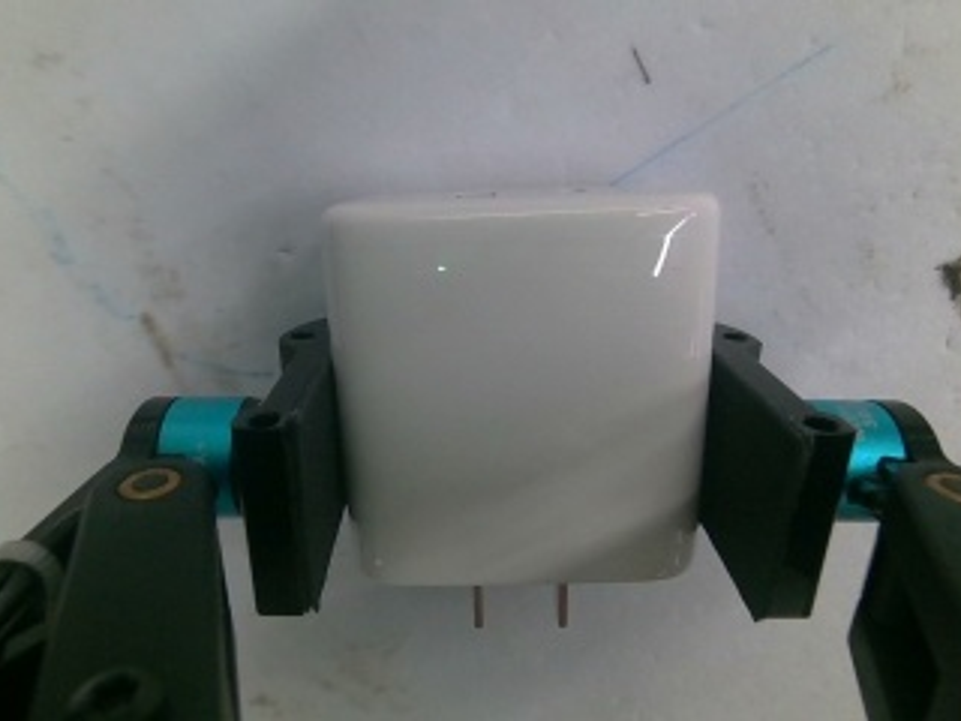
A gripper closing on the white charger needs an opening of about 4.1 centimeters.
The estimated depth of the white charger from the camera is 6.7 centimeters.
